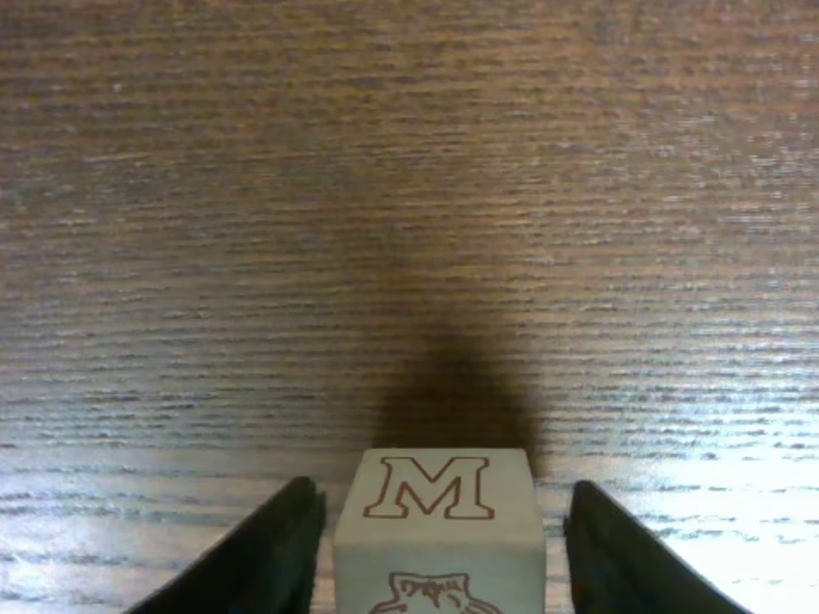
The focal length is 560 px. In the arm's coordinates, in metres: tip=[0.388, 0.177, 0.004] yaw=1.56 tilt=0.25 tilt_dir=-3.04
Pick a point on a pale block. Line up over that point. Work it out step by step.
Pale block: pixel (439, 531)
Where the gripper would land: (439, 508)
Gap right in the image ≈ 0.000 m
Gap up in the image ≈ 0.007 m (measured in the arm's xy plane; from this camera angle, the point appears below the landing spot)
Image right, in the arm's axes = (cos(yaw), sin(yaw)) = (cos(1.56), sin(1.56)) = (0.011, 1.000)
Image up, in the arm's axes = (-sin(yaw), cos(yaw)) = (-1.000, 0.011)
Move = gap right × image right + gap up × image up = 0.000 × (0.011, 1.000) + 0.007 × (-1.000, 0.011) = (-0.007, 0.000) m
New position = tip + move = (0.388, 0.177) + (-0.007, 0.000) = (0.381, 0.177) m
Length of the move = √((-0.007)² + 0.000²) = 0.007 m
Lined up to begin with (within 0.02 m)? 0.007 < 0.02, so yes
